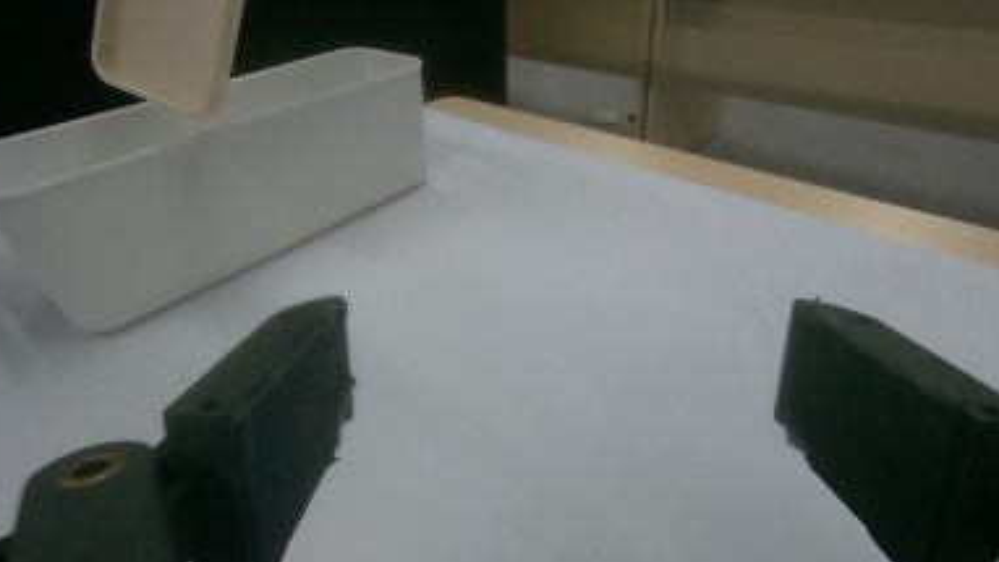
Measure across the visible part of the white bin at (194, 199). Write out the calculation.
Actual span ~ 25.2 cm
Edge pixels: (10, 246), (425, 137)
Span in the image = sqrt((425 - 10)**2 + (246 - 137)**2) = 429 px
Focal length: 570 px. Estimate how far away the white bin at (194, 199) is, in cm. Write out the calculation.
Distance = focal length * actual span / span in the image = 570 * 25.2 / 429 = 33.5 cm
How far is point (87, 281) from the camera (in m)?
0.30
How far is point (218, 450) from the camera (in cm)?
6.1
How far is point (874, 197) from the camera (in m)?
1.70
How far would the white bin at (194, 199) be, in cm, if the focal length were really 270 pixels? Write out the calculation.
Distance = focal length * actual span / span in the image = 270 * 25.2 / 429 = 15.9 cm
